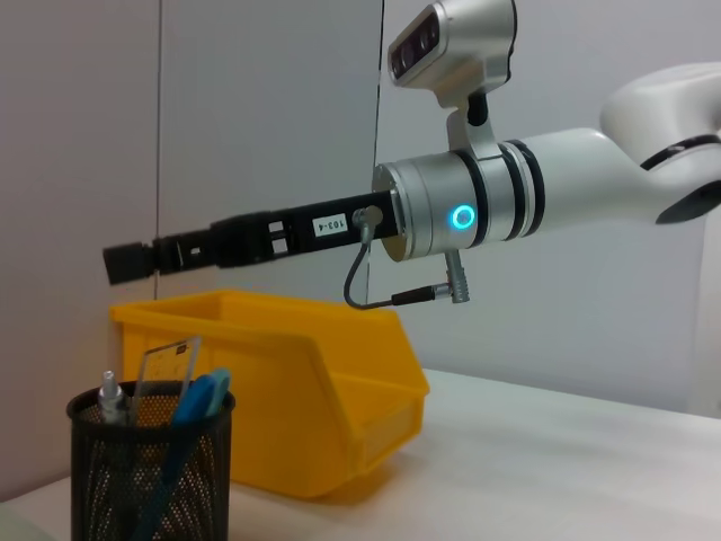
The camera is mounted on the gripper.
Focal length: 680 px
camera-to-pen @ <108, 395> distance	0.350 metres
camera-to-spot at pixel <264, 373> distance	0.479 metres
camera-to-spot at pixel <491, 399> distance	0.759 metres
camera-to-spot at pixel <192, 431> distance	0.330 metres
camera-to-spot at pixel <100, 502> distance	0.331 metres
